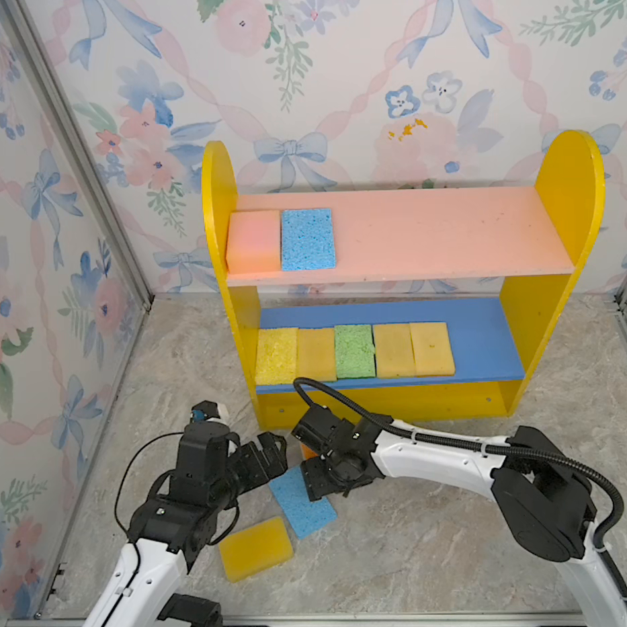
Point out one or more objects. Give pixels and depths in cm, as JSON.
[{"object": "pale yellow sponge underneath", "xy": [395, 354], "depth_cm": 91.9}, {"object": "small yellow sponge", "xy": [432, 351], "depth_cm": 92.3}, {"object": "bright yellow cellulose sponge", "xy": [276, 347], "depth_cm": 93.1}, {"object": "thick yellow sponge front", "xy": [244, 552], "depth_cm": 83.1}]
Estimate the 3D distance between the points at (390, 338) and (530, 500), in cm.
47.5
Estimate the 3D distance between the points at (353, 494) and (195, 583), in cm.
29.9
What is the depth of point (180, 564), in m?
0.536
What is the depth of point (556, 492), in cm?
56.2
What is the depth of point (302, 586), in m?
0.819
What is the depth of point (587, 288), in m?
1.261
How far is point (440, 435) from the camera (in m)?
0.606
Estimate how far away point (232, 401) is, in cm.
104.1
